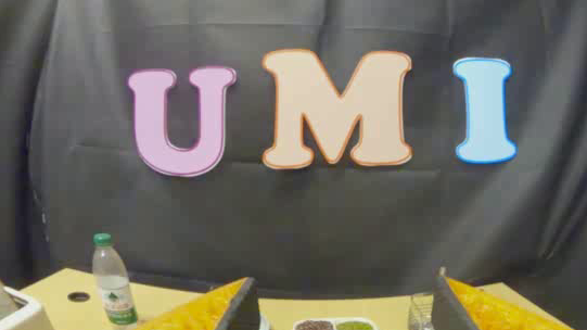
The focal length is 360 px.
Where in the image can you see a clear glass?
[422, 322]

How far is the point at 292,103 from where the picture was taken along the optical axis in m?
0.844

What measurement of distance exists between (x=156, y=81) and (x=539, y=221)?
1.126 meters

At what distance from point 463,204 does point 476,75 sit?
1.268ft

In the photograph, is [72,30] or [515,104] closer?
[515,104]

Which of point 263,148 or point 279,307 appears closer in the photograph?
point 279,307

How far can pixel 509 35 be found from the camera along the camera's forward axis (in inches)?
30.71

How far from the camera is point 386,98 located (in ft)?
2.694

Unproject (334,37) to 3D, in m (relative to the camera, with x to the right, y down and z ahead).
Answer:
(0.094, -0.362, 0.826)

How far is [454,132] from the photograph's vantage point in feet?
2.676

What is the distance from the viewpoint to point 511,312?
3.89 inches

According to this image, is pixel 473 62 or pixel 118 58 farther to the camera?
pixel 118 58

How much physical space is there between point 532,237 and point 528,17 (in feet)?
2.380

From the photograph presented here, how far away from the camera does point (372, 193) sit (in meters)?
0.845

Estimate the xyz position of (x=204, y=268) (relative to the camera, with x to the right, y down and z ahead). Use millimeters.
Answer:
(-245, 316, 900)

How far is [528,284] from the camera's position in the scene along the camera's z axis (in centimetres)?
80.4

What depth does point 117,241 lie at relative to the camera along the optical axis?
91.5 cm

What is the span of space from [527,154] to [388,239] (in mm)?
451

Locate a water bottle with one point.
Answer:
(113, 281)
